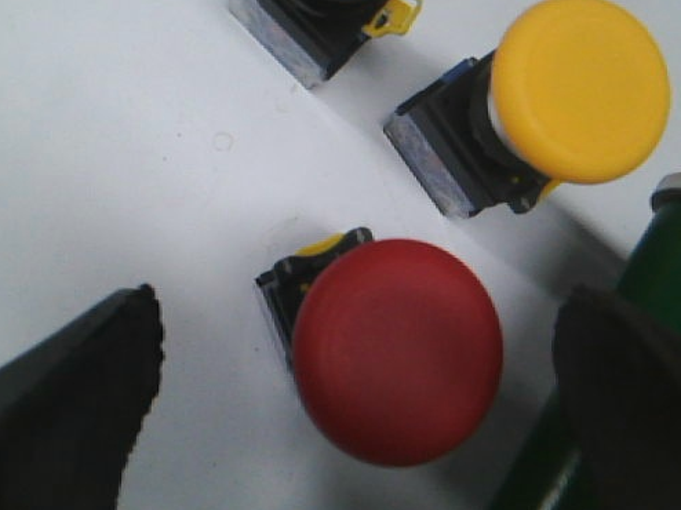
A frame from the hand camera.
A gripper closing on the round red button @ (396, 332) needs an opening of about 37 millimeters.
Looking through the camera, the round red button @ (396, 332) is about 118 millimeters away.
